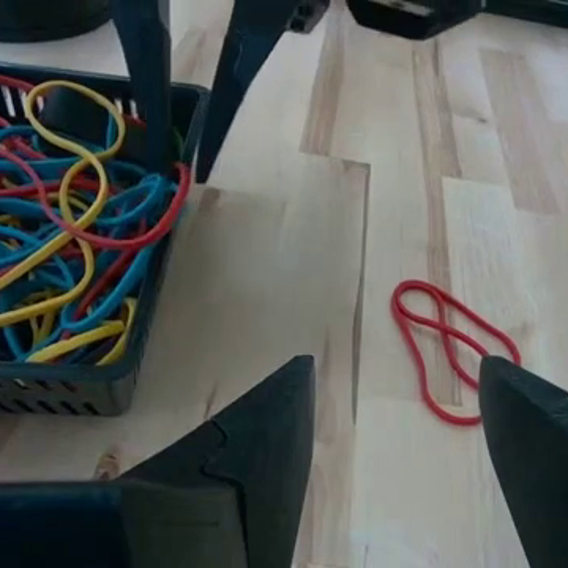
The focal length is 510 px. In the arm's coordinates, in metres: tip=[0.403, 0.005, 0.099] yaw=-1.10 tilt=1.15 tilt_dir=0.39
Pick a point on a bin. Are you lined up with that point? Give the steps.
Bin: at (3, 237)
Where the gripper would land, going straight down: (341, 530)
Offset right in the picture ≈ -0.120 m
Offset up in the picture ≈ 0.064 m
Picture right, in the arm's axes = (cos(yaw), sin(yaw)) = (cos(-1.10), sin(-1.10)) = (0.454, -0.891)
Picture up, in the arm's axes = (-sin(yaw), cos(yaw)) = (0.891, 0.454)
Move = offset right × picture right + offset up × picture up = -0.120 × (0.454, -0.891) + 0.064 × (0.891, 0.454) = (0.003, 0.136) m
New position = tip + move = (0.403, 0.005) + (0.003, 0.136) = (0.406, 0.141) m
Length of the move = √(0.003² + 0.136²) = 0.136 m
Lined up (within 0.02 m)? 0.136 ≥ 0.02, so no
